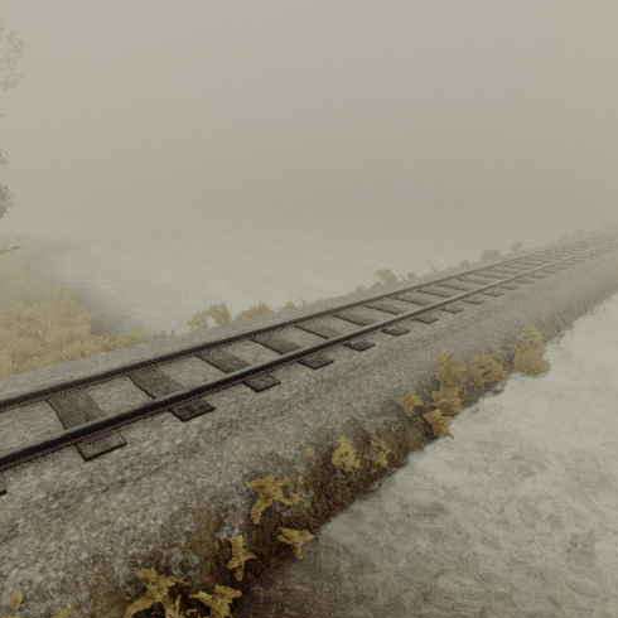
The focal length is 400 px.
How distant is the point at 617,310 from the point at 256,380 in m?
16.0

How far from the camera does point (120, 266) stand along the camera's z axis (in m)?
20.5

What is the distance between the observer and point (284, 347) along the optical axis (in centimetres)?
860

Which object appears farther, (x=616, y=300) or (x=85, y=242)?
(x=85, y=242)

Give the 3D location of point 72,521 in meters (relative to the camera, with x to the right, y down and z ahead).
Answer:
(-2.60, 2.33, 4.13)

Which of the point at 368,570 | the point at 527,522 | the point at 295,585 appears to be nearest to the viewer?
the point at 295,585

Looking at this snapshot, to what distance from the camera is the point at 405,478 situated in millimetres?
6211

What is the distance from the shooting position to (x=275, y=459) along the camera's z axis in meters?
5.43

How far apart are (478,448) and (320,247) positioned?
25.0m

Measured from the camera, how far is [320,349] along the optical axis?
27.8ft

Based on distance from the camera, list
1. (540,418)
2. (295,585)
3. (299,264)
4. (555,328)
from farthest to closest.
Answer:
(299,264), (555,328), (540,418), (295,585)

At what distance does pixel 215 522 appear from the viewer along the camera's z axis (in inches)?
175

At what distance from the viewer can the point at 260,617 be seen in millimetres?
3908

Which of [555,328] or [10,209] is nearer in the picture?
[555,328]

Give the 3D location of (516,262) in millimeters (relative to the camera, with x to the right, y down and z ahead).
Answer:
(9472, -2086, 19746)

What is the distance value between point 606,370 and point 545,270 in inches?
297

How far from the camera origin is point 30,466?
4.68m

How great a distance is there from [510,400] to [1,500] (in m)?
9.16

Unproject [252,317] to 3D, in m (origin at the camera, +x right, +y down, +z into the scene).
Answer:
(-1.61, 0.25, 11.17)

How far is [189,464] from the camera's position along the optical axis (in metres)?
5.15
